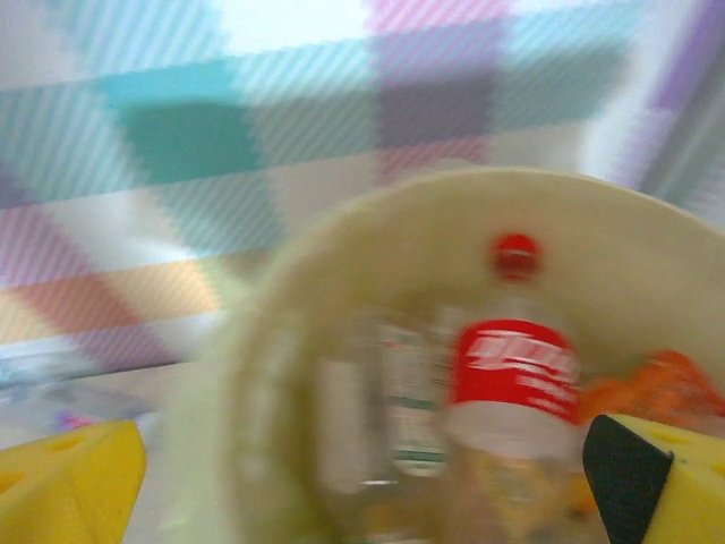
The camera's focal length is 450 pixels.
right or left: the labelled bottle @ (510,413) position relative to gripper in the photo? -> Right.
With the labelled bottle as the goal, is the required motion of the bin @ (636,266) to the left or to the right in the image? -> Left.
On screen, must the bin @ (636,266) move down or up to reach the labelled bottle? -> Down.
